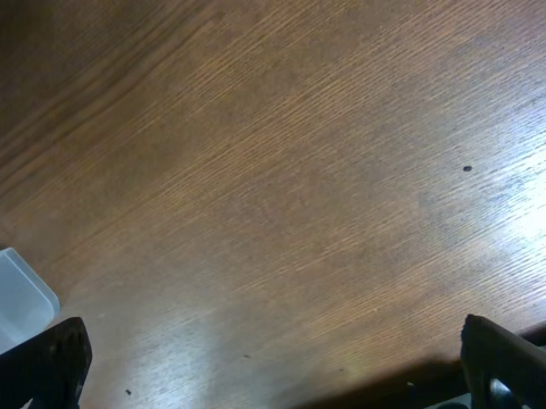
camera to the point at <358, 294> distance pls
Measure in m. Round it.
0.29 m.
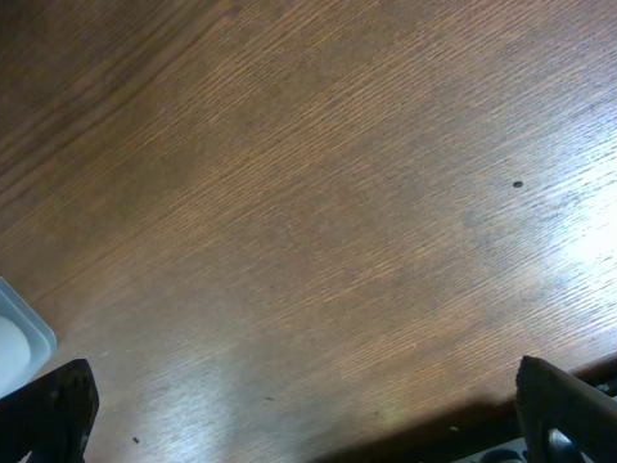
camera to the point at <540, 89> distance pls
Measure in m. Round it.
0.23 m.
